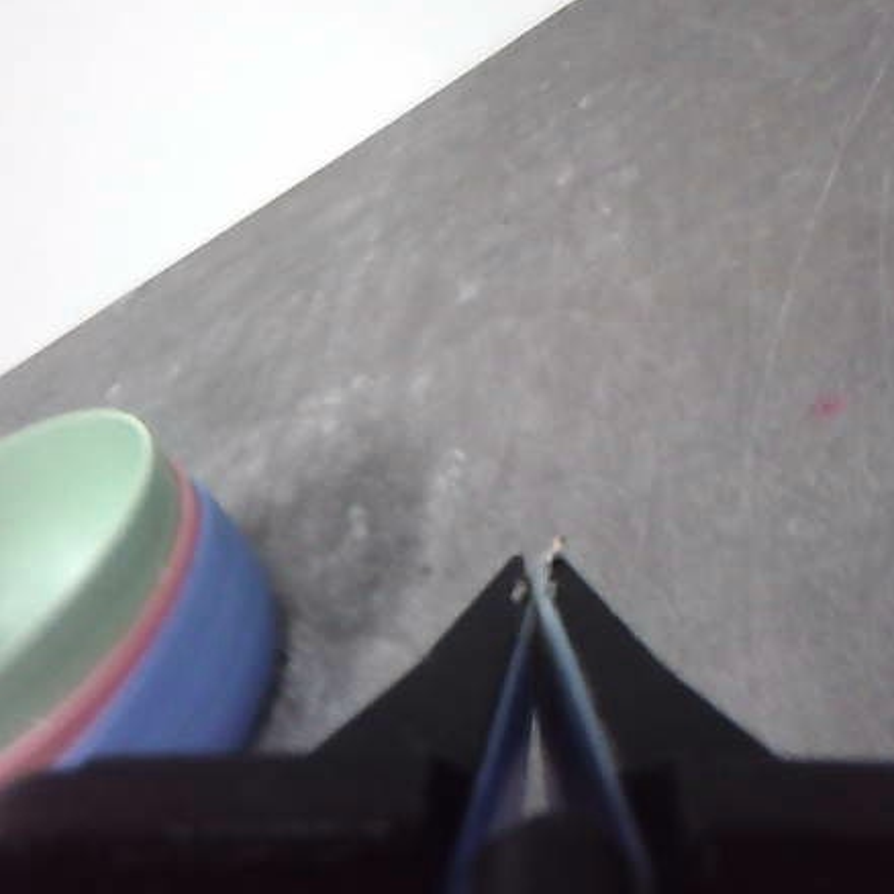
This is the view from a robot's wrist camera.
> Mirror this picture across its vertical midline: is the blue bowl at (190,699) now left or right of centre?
right
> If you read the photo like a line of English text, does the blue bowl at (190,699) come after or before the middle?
before
